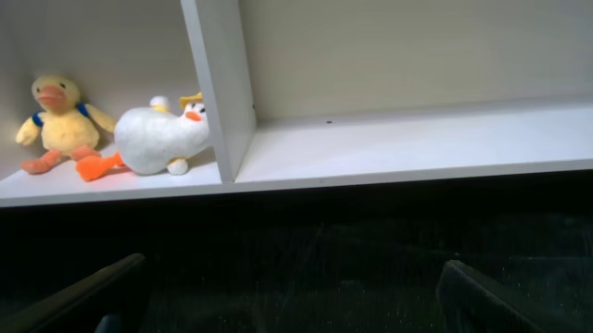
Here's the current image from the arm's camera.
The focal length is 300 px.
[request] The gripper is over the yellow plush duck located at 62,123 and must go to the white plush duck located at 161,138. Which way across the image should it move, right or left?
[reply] right
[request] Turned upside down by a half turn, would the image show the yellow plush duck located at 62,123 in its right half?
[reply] yes
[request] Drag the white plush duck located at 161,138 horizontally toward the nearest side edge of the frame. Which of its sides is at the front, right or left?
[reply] left
